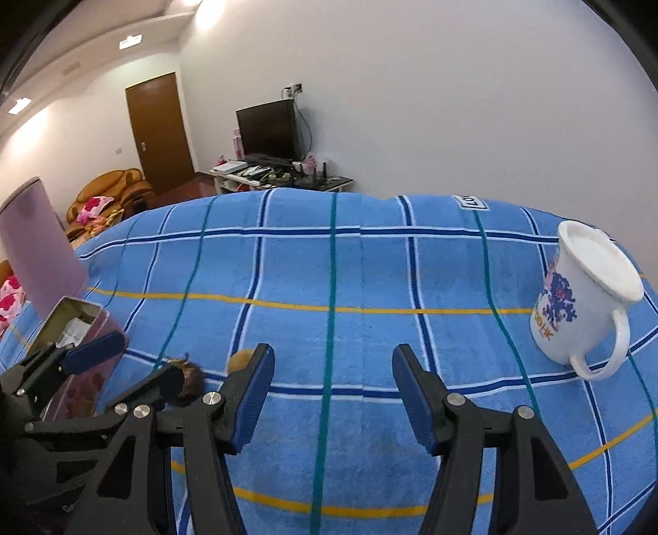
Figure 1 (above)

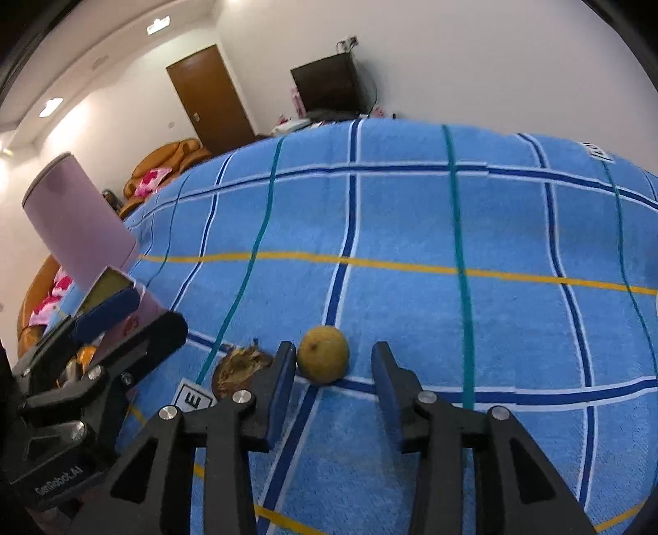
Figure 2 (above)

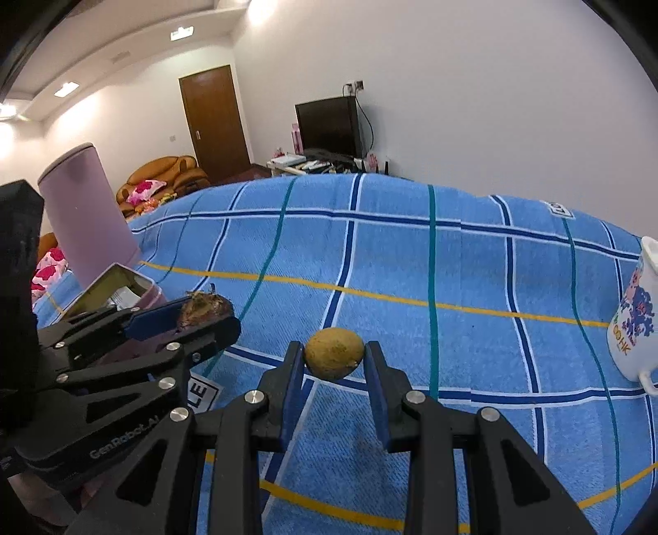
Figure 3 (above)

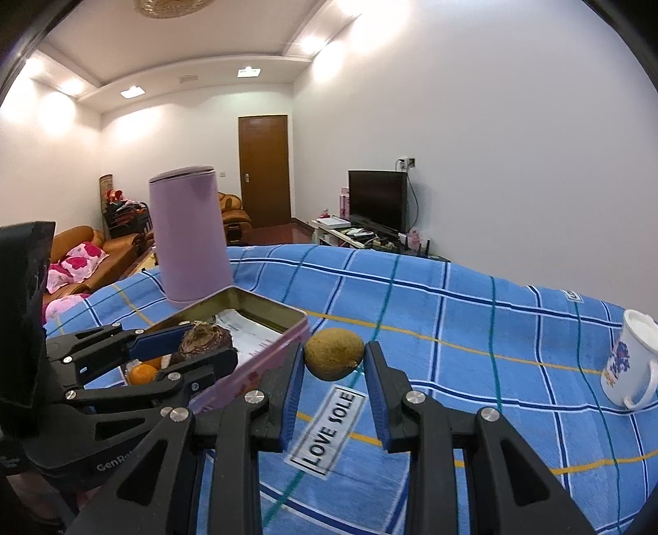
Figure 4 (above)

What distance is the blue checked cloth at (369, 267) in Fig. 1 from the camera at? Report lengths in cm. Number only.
23.2
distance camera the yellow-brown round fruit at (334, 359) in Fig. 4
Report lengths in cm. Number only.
10.9
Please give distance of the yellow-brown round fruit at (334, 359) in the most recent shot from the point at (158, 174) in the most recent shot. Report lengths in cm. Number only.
455.0
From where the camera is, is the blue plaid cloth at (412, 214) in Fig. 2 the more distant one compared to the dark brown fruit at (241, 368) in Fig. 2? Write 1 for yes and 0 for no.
1
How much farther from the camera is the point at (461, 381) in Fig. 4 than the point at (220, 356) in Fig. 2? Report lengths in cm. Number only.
7.6
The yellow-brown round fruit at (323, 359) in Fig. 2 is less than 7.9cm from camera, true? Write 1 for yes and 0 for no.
0
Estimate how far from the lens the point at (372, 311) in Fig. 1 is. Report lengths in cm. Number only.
21.2
